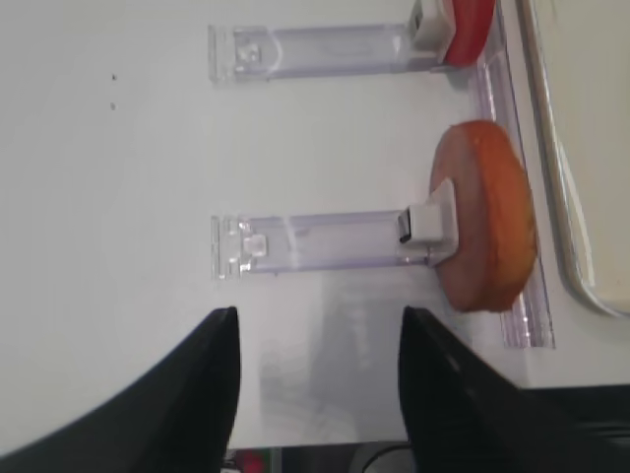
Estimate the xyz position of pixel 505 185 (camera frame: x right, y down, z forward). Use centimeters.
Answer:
(7.7, -1.2, 19.7)

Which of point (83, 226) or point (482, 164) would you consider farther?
point (83, 226)

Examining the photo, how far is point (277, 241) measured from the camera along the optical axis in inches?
11.20

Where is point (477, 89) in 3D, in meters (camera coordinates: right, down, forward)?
(0.103, -0.080, 0.309)

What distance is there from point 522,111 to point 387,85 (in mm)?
85

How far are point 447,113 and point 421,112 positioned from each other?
0.016 metres

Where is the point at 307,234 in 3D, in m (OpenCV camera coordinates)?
(-0.005, 0.012, 0.285)

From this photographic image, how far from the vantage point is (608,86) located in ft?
1.012

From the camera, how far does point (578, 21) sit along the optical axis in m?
0.319

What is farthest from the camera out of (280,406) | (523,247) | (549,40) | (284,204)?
(549,40)

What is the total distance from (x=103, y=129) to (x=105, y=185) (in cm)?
3.6

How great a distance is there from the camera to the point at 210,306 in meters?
0.275

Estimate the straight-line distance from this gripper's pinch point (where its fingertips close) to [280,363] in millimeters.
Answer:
159

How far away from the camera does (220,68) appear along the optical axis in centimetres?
31.1

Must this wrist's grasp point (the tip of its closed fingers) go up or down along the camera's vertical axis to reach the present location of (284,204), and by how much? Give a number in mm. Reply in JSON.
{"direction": "up", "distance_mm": 34}

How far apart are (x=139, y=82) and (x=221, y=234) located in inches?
4.45

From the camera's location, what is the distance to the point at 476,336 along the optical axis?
27.7 centimetres

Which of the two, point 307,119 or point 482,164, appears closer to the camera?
point 482,164

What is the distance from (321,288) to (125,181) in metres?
0.134

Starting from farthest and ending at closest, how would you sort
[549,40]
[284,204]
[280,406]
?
[549,40] > [284,204] > [280,406]

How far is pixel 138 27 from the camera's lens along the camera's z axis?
317mm

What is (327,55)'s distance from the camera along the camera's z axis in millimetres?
313

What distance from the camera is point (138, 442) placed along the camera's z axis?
0.212 feet

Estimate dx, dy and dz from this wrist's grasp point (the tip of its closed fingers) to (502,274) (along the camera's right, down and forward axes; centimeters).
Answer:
(7.5, -0.4, 7.6)

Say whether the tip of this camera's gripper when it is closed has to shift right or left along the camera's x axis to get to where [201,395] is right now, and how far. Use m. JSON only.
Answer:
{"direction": "left", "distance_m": 0.022}

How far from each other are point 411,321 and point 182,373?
0.050 metres

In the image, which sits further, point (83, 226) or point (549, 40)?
point (549, 40)
